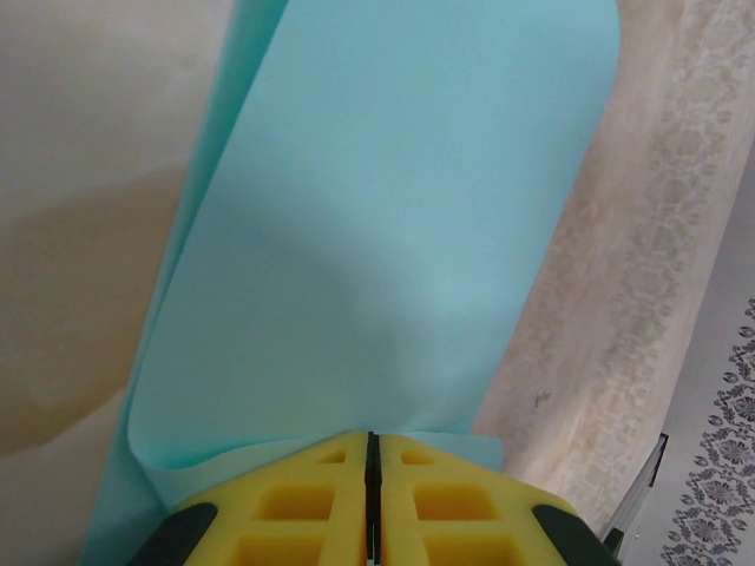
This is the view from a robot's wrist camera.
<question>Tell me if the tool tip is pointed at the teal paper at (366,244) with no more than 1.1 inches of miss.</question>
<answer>no</answer>
